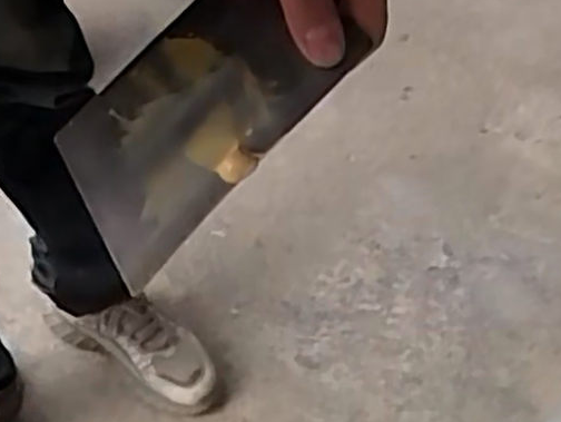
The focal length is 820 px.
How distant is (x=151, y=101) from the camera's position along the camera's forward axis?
1.112ft

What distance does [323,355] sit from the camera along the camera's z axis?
3.421 feet

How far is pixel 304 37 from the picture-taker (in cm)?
33.4

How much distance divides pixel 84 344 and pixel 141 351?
11.8 cm

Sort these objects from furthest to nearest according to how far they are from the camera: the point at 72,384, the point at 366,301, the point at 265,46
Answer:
the point at 366,301
the point at 72,384
the point at 265,46

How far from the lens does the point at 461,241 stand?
1.184 metres

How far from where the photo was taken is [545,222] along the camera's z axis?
47.58 inches

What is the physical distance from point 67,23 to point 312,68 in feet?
1.592

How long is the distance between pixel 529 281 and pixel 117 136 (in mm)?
905

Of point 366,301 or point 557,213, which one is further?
point 557,213

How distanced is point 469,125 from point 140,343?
0.685 meters

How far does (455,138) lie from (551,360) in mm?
417

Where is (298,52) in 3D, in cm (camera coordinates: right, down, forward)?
(0.8, -6.7, 34.7)

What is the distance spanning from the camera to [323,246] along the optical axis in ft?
3.812

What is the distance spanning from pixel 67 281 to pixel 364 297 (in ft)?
1.321

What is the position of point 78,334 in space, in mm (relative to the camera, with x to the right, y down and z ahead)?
(-256, 157, 1029)

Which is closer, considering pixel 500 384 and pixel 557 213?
pixel 500 384

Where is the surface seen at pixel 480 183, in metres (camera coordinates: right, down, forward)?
(0.303, -0.043, 1.272)

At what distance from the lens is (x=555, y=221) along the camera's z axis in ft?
3.957

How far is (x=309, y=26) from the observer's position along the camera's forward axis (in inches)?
13.09

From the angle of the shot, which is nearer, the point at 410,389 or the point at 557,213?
the point at 410,389

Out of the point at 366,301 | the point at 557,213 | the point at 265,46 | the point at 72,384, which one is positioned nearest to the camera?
the point at 265,46

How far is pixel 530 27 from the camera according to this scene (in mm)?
1546
